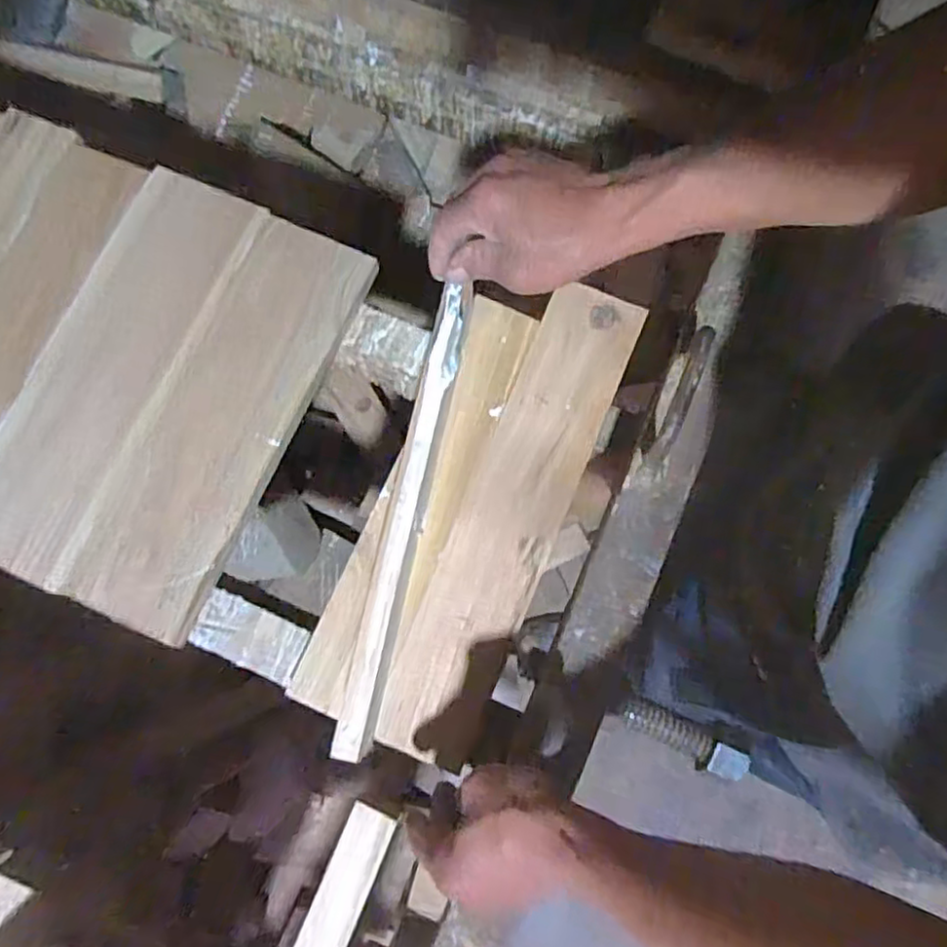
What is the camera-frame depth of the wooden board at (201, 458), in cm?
61.8
